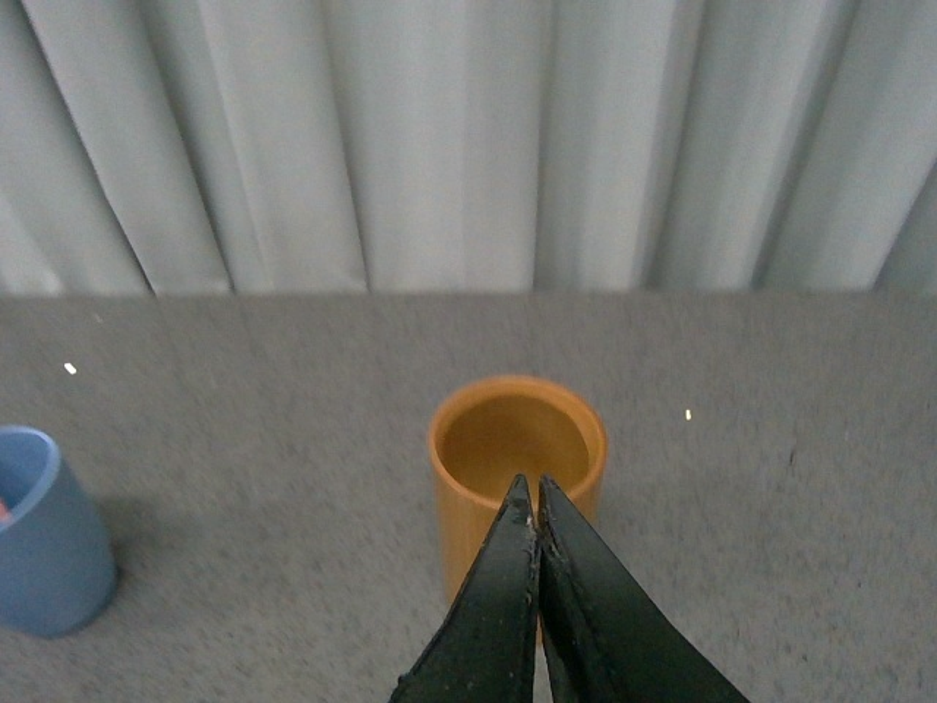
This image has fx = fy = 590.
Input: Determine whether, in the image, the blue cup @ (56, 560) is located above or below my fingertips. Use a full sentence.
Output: In the image, the blue cup @ (56, 560) is below the fingertips.
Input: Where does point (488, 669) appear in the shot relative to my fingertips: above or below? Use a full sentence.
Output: In the shot, point (488, 669) is below the fingertips.
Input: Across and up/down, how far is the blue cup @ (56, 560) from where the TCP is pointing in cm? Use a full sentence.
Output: For a straight-on approach to the blue cup @ (56, 560), shift the end effector 21.9 centimetres left and 16.7 centimetres down.
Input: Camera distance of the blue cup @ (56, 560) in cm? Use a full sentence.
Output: The camera sees the blue cup @ (56, 560) at a depth of 29.4 centimetres.
